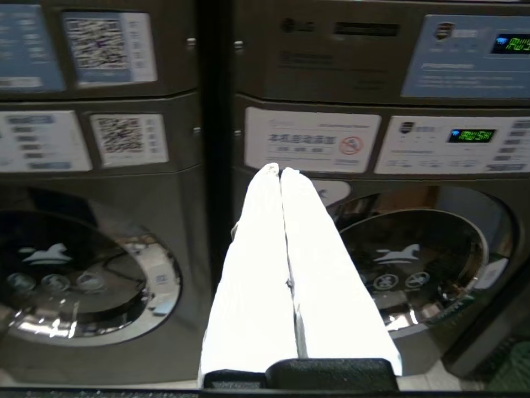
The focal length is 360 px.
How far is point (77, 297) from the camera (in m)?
0.854
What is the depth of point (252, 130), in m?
0.553
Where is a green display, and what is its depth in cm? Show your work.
Location: (471, 135)
Endpoints: (450, 136), (493, 136)
Apparent size = 493 - 450 = 43 px
Physical size ≈ 6.9 cm
Depth = focal length × physical size / apparent size = 360 × 6.9 / 43 = 57.8 cm
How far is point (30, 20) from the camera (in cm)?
42.5
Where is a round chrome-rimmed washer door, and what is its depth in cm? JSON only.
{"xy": [412, 266], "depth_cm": 80.4}
